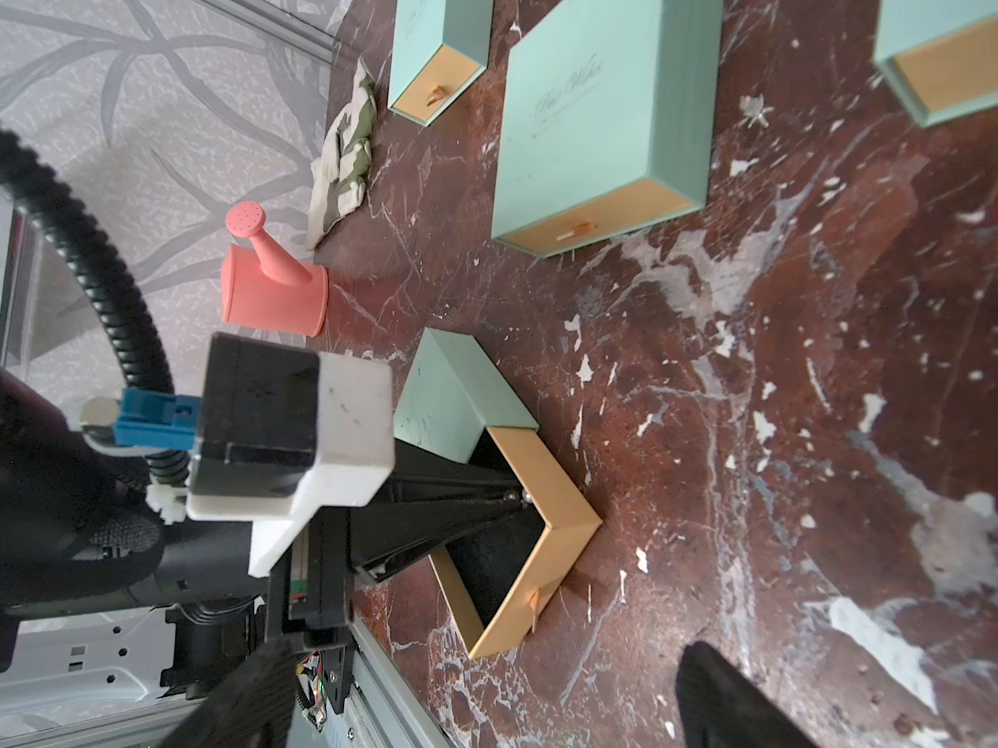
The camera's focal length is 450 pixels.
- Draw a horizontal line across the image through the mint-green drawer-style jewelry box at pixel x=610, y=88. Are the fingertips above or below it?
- Below.
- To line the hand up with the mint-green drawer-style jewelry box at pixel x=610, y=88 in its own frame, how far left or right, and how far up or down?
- 4.6 cm right; 10.9 cm up.
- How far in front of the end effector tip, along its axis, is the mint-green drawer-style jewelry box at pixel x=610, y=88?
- 13.7 cm.
